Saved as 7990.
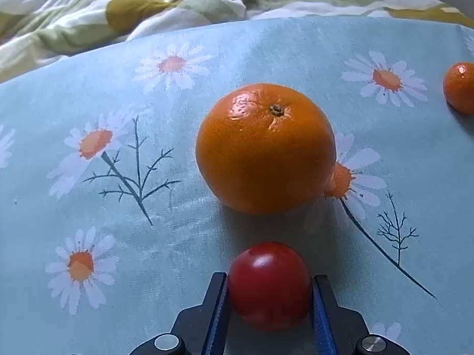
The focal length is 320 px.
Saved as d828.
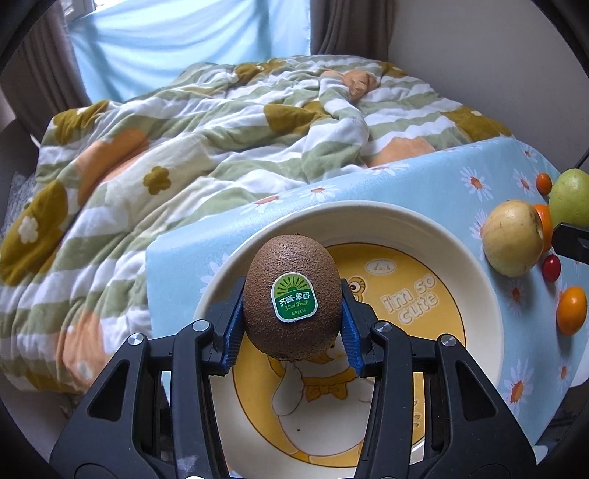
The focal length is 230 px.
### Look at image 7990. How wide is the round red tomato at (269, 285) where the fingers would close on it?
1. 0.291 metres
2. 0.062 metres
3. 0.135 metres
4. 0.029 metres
4.

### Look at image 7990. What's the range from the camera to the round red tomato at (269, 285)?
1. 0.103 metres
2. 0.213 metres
1.

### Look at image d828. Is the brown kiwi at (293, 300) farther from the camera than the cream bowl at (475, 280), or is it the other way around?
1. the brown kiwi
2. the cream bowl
2.

